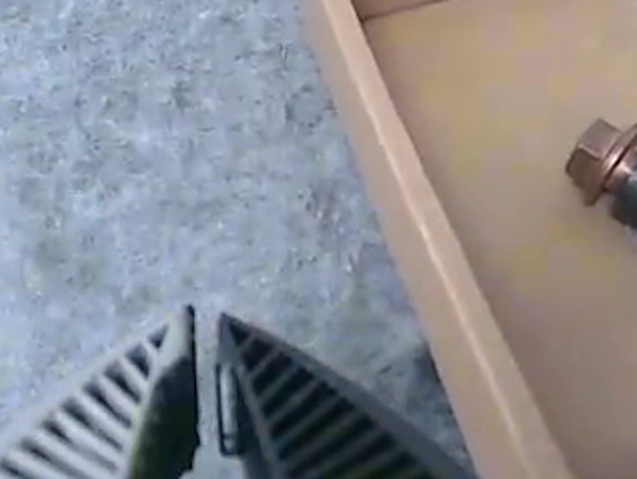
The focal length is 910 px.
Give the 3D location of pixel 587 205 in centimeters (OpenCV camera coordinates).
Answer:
(6.8, -0.9, 23.5)

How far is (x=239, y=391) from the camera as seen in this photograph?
119mm

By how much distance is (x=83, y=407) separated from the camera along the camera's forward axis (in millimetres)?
105

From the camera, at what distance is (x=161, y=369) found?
0.113 m

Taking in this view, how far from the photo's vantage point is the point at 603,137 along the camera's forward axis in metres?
0.225

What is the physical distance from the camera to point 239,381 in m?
0.120

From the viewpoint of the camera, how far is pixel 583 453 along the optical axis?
0.207m

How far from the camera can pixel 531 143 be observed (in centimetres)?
24.9

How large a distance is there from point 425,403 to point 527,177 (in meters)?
0.066

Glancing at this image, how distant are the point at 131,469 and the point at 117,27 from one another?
0.222 metres

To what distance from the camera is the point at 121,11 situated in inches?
11.64

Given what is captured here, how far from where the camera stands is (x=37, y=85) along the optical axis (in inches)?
11.03

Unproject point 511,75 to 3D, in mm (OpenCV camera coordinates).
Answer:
(55, -47, 262)

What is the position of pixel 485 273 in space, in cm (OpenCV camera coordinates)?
(4.1, 0.8, 22.9)
